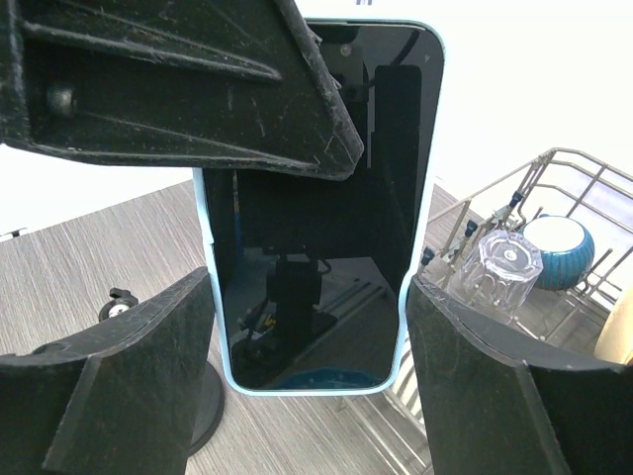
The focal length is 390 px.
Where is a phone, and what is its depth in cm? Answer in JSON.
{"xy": [313, 259], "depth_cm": 13.7}
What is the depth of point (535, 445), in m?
0.064
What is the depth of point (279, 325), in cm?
14.8
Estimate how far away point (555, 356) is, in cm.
7.1
